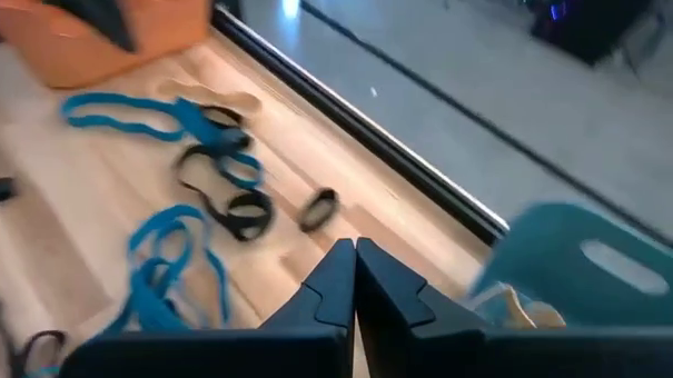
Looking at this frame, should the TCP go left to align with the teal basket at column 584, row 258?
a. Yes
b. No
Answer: b. No
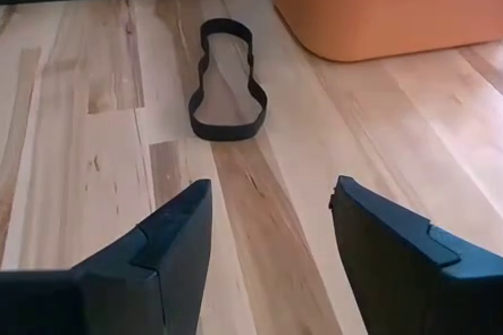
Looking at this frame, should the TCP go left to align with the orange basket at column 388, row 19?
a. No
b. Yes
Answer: a. No
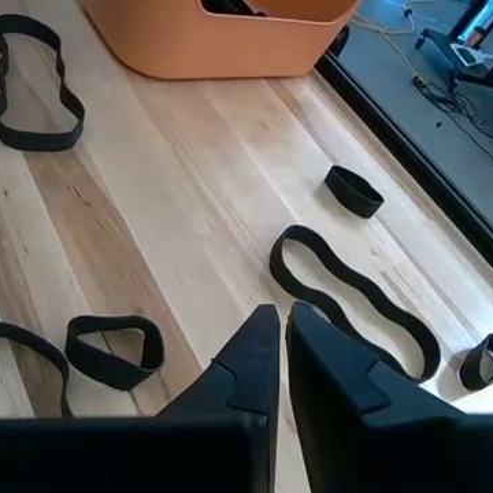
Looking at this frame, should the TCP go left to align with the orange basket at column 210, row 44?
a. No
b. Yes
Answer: b. Yes
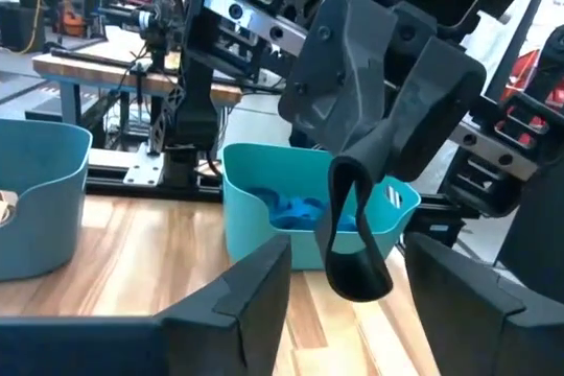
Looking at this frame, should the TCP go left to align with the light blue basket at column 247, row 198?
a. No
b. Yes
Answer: b. Yes
